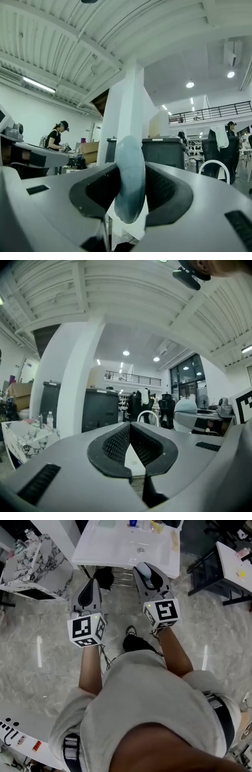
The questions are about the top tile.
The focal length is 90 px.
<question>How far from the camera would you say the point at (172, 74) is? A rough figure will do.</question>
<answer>4.1 m.</answer>
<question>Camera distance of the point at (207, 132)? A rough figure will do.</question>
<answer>4.2 m.</answer>
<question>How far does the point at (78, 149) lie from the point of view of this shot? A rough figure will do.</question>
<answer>2.0 m.</answer>
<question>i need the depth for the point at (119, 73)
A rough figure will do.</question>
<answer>1.7 m.</answer>
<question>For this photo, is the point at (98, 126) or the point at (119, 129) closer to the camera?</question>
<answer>The point at (119, 129).</answer>
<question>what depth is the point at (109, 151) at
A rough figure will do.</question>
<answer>1.6 m.</answer>
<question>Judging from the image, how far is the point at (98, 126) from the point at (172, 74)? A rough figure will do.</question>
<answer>5.0 m.</answer>
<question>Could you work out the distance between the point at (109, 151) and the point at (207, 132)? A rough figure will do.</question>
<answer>6.1 m.</answer>
